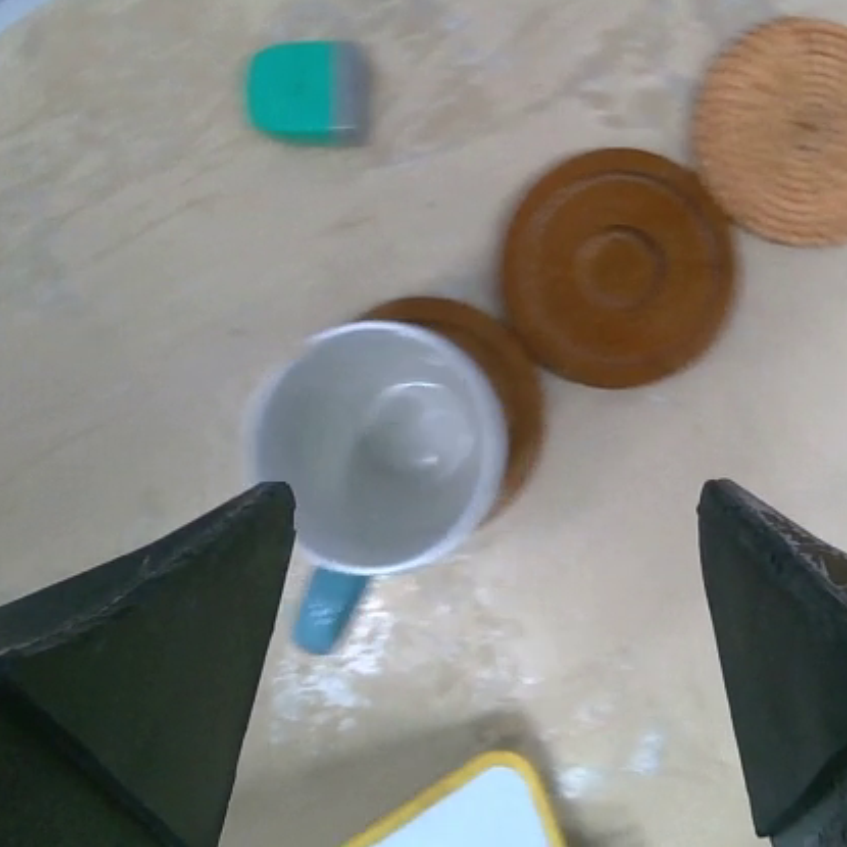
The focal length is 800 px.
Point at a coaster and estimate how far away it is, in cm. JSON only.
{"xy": [807, 129], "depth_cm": 36.6}
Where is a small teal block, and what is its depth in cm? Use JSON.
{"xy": [309, 88], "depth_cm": 35.2}
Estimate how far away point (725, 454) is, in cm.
36.5
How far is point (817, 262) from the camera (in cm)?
36.8
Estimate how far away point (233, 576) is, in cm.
11.7
